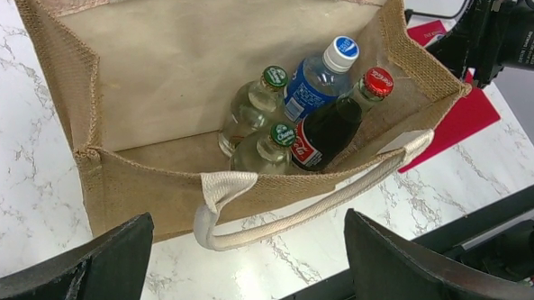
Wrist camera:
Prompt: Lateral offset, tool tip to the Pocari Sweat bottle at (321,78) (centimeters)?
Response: 7.7cm to the right

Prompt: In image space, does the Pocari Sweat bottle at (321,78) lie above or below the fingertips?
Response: above

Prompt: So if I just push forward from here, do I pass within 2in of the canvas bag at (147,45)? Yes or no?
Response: no

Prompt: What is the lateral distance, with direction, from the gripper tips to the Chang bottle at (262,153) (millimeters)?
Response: 13mm to the right

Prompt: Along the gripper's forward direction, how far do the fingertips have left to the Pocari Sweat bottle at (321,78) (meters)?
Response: around 0.243m

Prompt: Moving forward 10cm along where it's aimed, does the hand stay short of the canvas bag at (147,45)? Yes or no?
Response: yes

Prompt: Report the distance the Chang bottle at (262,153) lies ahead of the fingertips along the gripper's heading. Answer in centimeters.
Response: around 16.9cm

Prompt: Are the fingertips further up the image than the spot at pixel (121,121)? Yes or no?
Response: no

